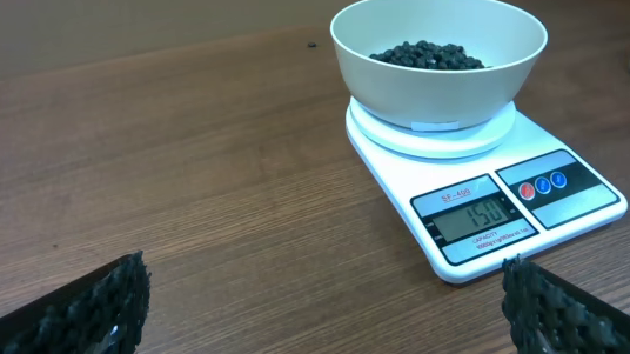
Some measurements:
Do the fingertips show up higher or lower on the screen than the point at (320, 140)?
In the image, the fingertips appear lower than the point at (320, 140).
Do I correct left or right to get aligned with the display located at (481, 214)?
It's right for the display located at (481, 214).
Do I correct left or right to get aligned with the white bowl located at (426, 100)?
It's right for the white bowl located at (426, 100).
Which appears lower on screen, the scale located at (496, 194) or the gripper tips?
The gripper tips are lower in the image.
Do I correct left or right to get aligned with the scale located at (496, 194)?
It's right for the scale located at (496, 194).
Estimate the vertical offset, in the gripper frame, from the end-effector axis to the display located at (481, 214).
Move 8.6 cm down.
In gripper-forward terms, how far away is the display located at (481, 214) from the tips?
About 14.1 cm.
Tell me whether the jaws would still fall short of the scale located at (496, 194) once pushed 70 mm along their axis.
Yes
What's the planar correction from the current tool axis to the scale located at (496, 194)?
Shift 11.5 cm right and 7.9 cm down.
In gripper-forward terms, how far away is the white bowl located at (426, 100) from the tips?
Looks like 17.9 cm.
